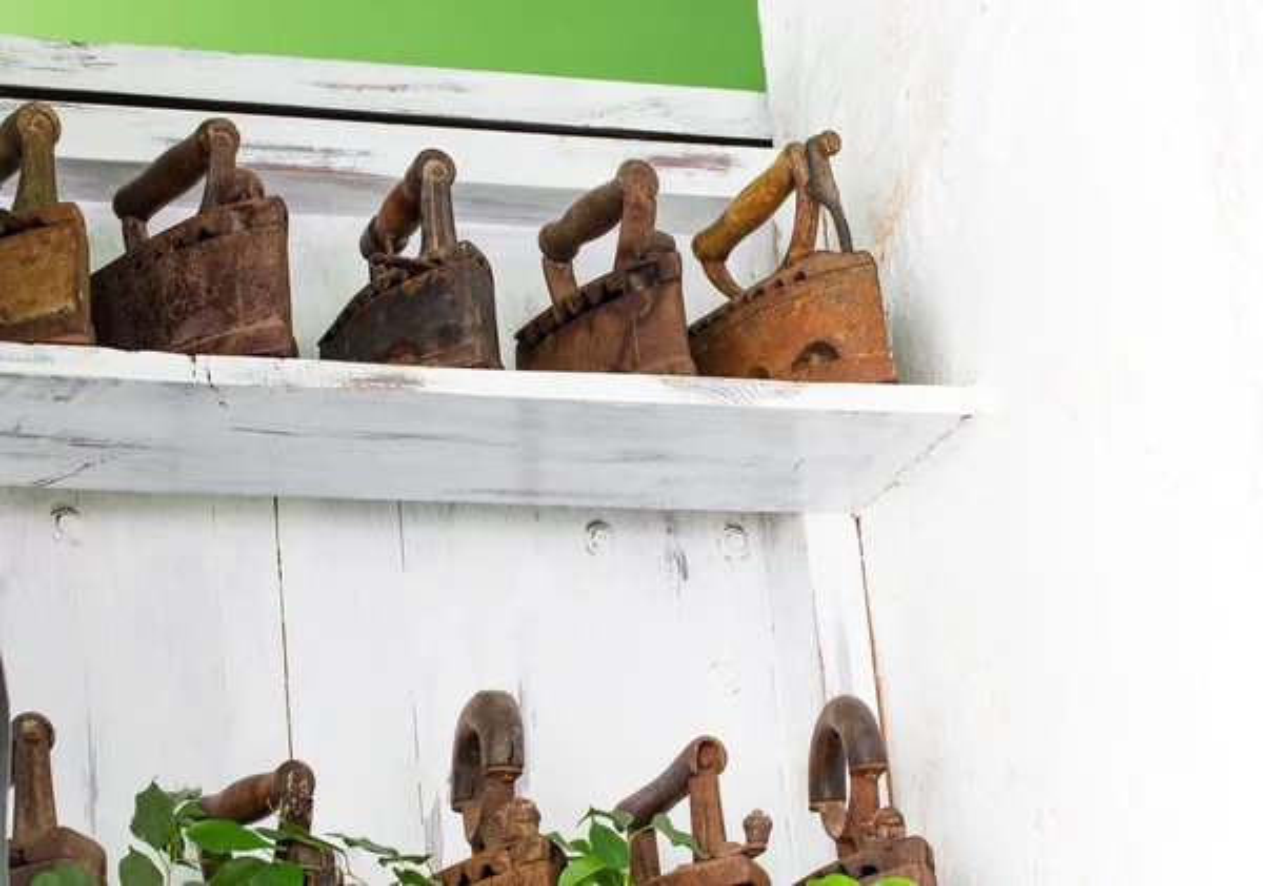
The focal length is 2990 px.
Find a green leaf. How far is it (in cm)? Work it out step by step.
Location: (224, 836)
Edges: (186, 832), (270, 844)
Size in pixels = sqrt((270 - 186)**2 + (844 - 832)**2) = 85 px
Real size ~ 6.5 cm
Depth = focal length * real size / size in pixels = 2990 * 6.5 / 85 = 228.6 cm
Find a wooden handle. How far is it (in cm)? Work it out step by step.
Location: (177, 171)
Edges: (114, 213), (236, 129)
Size in pixels = sqrt((236 - 114)**2 + (213 - 129)**2) = 148 px
Real size ~ 12.5 cm
Depth = focal length * real size / size in pixels = 2990 * 12.5 / 148 = 252.5 cm
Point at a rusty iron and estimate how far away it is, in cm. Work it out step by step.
Location: (800, 291)
Edges: (786, 146), (798, 379)
Size in pixels = sqrt((798 - 786)**2 + (379 - 146)**2) = 233 px
Real size ~ 20.0 cm
Depth = focal length * real size / size in pixels = 2990 * 20.0 / 233 = 256.7 cm
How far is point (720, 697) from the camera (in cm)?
275.9
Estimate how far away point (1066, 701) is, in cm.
237.5
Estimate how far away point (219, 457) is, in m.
2.520
